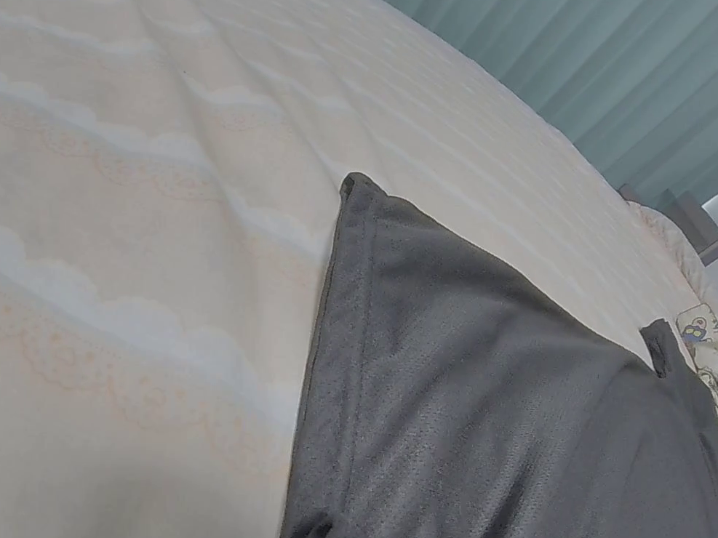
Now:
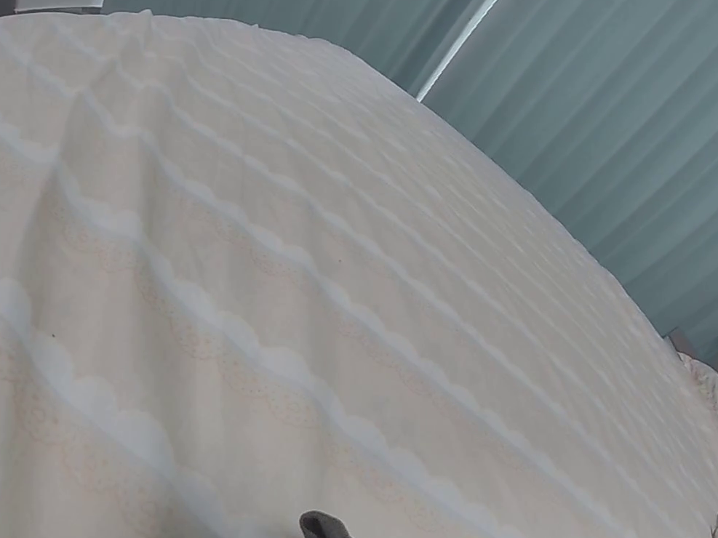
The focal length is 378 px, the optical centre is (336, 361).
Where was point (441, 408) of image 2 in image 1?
[437, 151]
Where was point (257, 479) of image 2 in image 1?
[342, 148]
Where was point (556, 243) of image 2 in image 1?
[502, 96]
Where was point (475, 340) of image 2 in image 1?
[449, 127]
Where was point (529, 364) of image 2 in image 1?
[493, 152]
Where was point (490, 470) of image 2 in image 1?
[481, 191]
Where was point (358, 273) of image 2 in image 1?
[358, 76]
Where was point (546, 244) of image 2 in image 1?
[493, 94]
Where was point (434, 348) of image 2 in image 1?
[423, 123]
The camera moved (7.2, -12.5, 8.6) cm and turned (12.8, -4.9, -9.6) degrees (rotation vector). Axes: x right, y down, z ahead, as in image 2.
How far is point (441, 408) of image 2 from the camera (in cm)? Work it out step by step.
Match in image 1: (437, 151)
Lens distortion: too large to triangulate
Depth ≈ 23.4 cm
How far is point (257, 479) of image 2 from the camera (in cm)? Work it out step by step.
Match in image 1: (342, 148)
Lens distortion: too large to triangulate
Depth ≈ 14.9 cm
